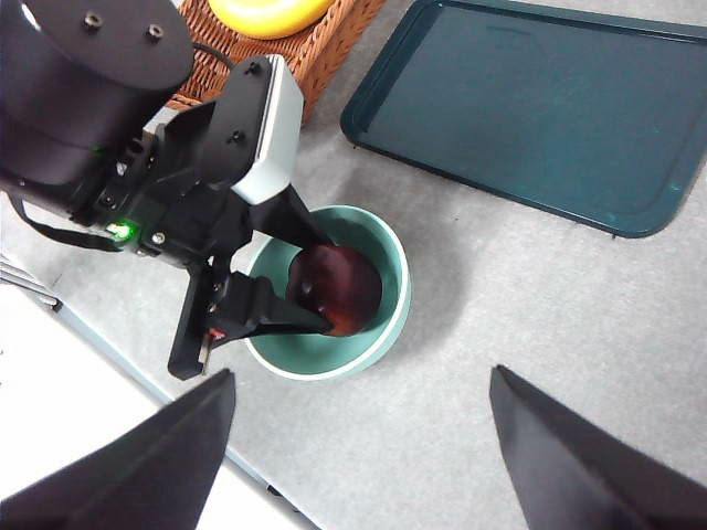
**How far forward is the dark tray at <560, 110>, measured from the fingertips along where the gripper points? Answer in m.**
About 0.276 m, forward only.

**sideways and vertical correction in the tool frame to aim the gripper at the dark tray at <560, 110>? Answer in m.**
To line the gripper up with the dark tray at <560, 110> in its own frame, it should move 0.144 m right and 0.044 m up.

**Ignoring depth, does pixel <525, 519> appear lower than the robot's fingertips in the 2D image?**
Yes.

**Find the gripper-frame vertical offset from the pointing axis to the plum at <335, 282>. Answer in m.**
In the gripper frame, the vertical correction needed to align with the plum at <335, 282> is 0.047 m down.

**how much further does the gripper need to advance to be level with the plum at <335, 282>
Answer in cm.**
About 17.1 cm, forward only.

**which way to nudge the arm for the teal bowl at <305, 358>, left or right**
I'd say left.

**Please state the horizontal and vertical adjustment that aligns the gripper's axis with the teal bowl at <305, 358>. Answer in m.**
The gripper should go 0.038 m left and 0.105 m down.

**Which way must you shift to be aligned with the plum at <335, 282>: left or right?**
Left, as far as I can tell.

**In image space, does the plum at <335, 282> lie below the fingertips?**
No.

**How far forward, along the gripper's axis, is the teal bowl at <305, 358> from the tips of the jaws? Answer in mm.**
Still 180 mm.

